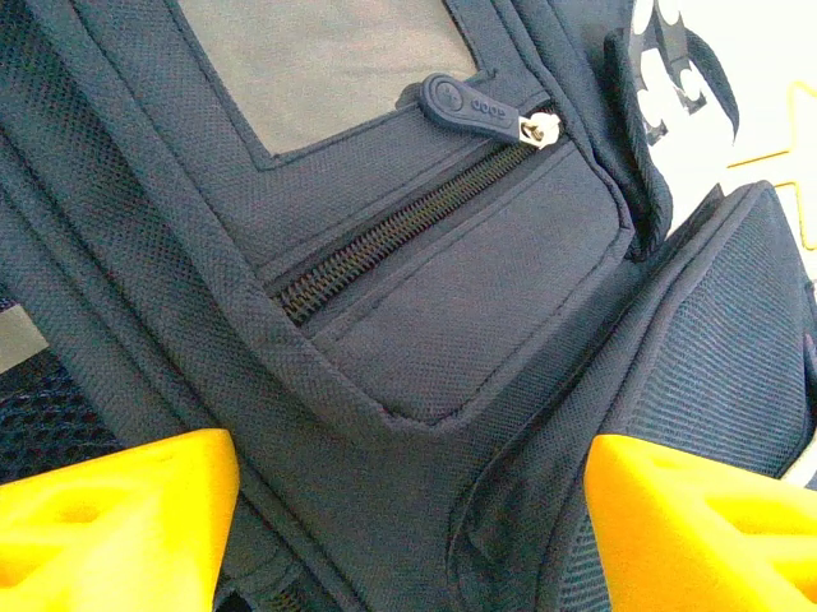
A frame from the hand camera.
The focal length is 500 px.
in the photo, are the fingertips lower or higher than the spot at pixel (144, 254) lower
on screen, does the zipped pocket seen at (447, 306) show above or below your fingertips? above
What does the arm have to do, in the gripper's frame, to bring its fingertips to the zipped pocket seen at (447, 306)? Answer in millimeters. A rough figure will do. right: 7 mm, up: 18 mm and forward: 28 mm
